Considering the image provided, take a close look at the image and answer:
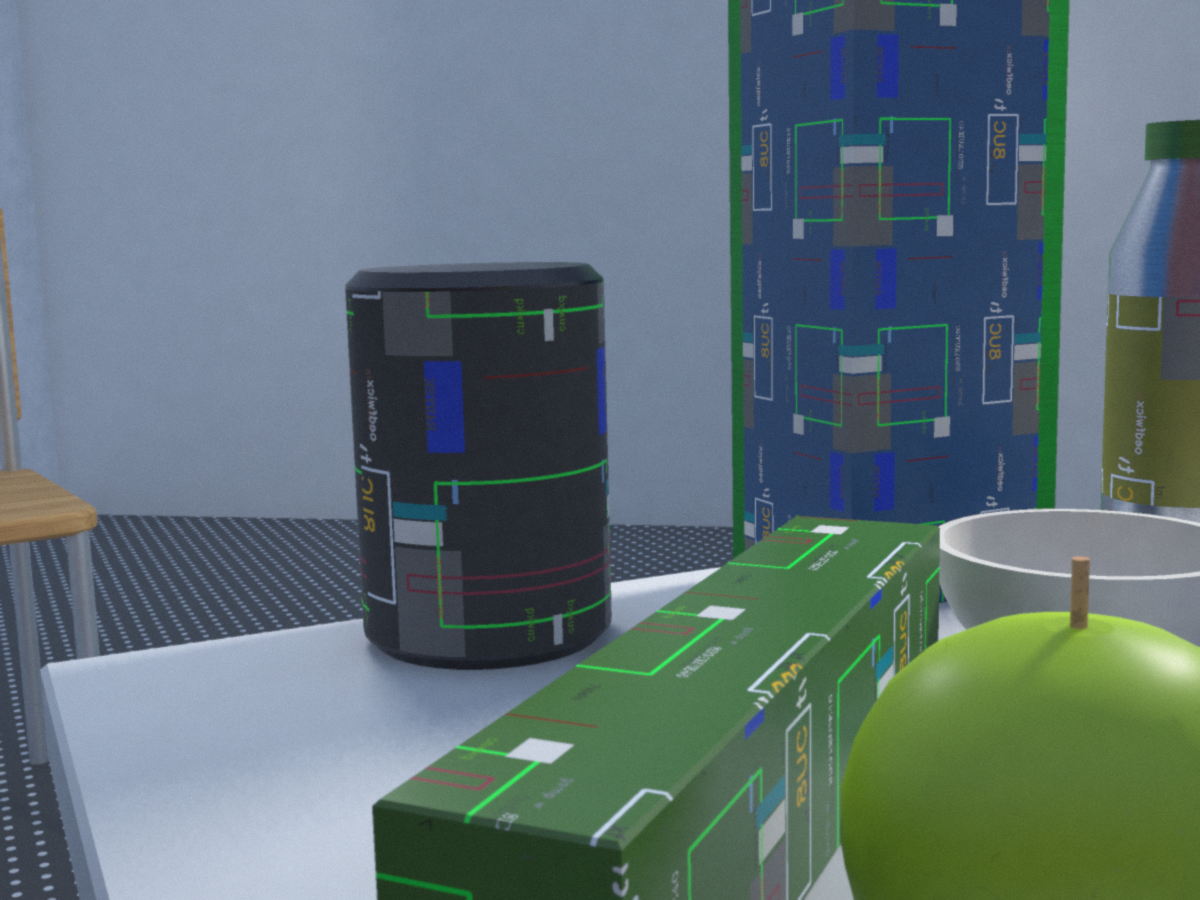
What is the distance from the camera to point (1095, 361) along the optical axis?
347.8 cm

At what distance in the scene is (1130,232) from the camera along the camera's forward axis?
515mm

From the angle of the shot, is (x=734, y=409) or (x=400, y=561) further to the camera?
(x=734, y=409)

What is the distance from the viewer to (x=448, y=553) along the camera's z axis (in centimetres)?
38.7

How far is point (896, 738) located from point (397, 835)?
0.234 ft

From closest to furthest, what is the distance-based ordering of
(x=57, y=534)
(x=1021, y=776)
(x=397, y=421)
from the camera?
1. (x=1021, y=776)
2. (x=397, y=421)
3. (x=57, y=534)

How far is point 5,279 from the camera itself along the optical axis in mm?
2098

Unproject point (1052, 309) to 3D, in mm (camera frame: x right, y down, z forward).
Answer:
(610, -189, 1920)

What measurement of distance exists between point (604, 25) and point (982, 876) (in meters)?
3.572

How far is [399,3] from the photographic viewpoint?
3671mm

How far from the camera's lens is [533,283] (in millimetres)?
380

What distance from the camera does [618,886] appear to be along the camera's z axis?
7.13 inches

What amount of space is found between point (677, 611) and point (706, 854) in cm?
8.0

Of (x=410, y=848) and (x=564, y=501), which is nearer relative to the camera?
(x=410, y=848)

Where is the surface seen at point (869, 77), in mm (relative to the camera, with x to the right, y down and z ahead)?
(78, -108, 412)

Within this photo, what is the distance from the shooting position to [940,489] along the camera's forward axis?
44.4cm

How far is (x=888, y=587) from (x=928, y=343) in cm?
14.6

